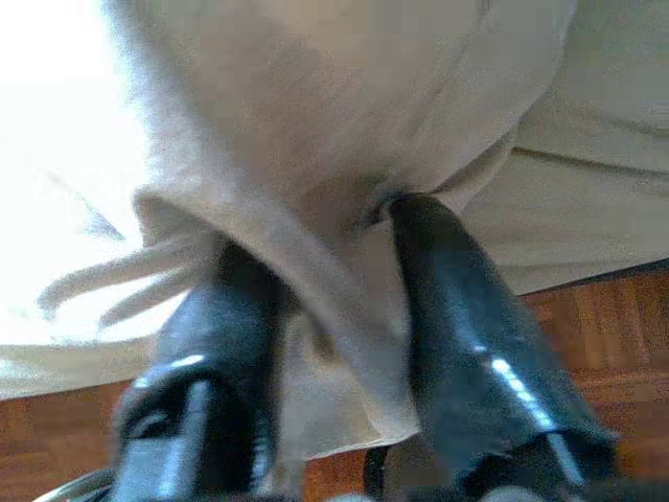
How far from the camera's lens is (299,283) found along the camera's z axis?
61 millimetres

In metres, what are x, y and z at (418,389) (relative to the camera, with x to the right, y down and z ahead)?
(0.012, 0.020, 0.060)

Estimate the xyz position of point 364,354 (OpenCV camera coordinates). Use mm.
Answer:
(5, 16, 64)

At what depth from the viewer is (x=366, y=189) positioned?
84 millimetres

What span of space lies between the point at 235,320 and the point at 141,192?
2.3 cm

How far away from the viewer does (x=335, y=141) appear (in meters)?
0.07

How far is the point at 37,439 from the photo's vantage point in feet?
2.96

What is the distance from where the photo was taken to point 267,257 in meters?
0.06

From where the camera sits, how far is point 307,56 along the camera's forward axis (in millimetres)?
65

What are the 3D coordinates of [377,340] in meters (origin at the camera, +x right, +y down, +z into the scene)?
(0.007, 0.014, 0.063)

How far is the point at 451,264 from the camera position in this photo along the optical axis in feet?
0.20

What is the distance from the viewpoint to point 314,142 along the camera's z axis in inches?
2.83

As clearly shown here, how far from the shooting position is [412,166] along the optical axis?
0.282 feet
